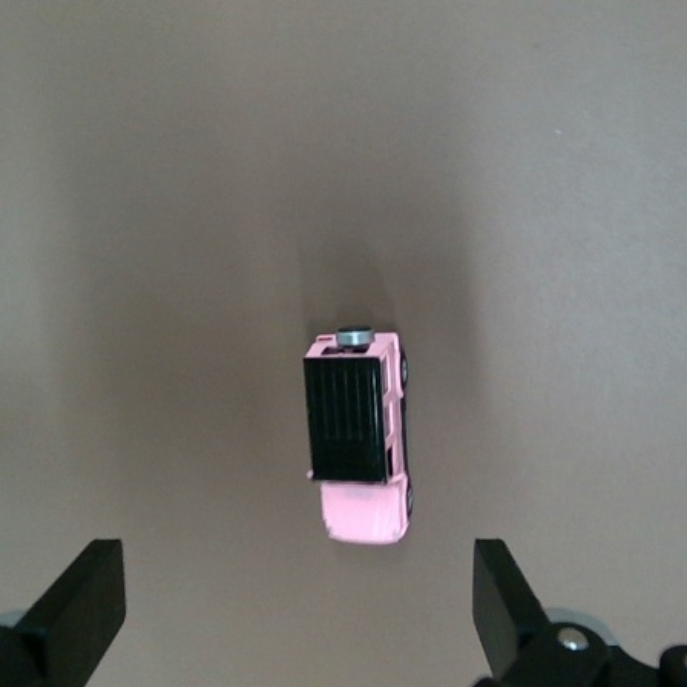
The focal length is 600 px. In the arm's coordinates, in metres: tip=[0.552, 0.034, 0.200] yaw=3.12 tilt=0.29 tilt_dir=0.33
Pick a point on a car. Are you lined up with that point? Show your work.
Car: pixel (355, 365)
Where the gripper would land: (408, 372)
Gap right in the picture ~ -0.021 m
Gap up in the picture ~ 0.014 m
Picture right, in the arm's axes = (cos(yaw), sin(yaw)) = (cos(3.12), sin(3.12)) = (-1.000, 0.022)
Picture up, in the arm's axes = (-sin(yaw), cos(yaw)) = (-0.022, -1.000)
Move = gap right * picture right + gap up * picture up = -0.021 * (-1.000, 0.022) + 0.014 * (-0.022, -1.000) = (0.021, -0.014) m
Target = tip + move = (0.552, 0.034) + (0.021, -0.014) = (0.573, 0.020) m
Length of the move = sqrt(0.021**2 + (-0.014)**2) = 0.025 m
Lined up (within 0.02 m)? 0.025 >= 0.02, so no
